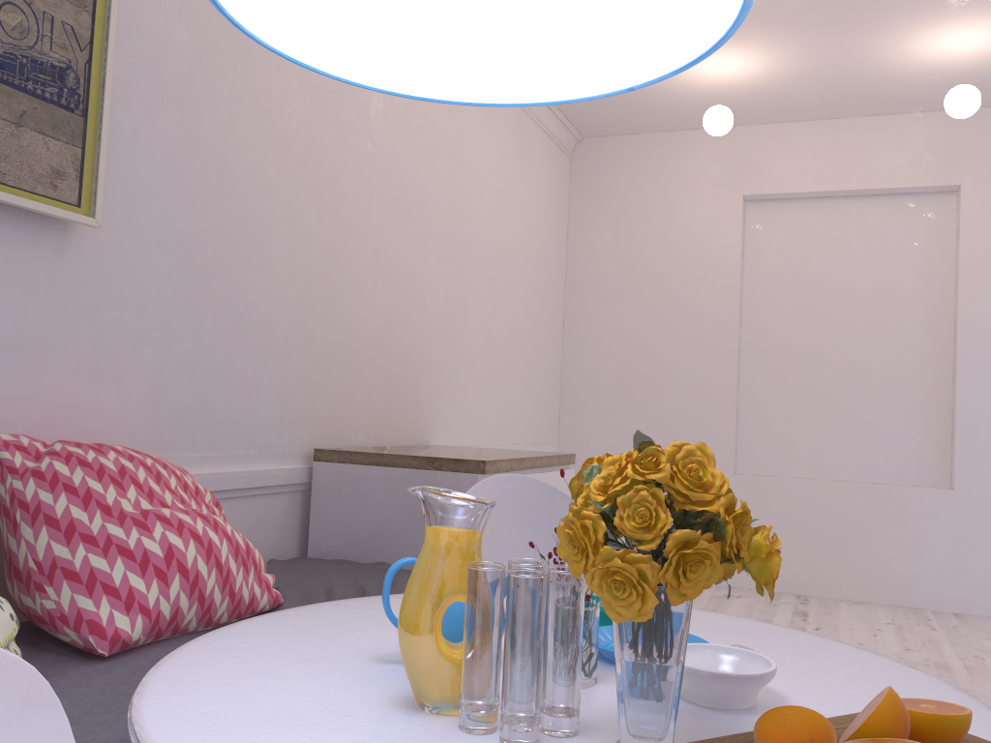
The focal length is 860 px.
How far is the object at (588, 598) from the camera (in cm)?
119.8
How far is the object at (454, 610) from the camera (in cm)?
123.1
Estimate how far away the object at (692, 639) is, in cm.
132.6
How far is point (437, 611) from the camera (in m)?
1.007
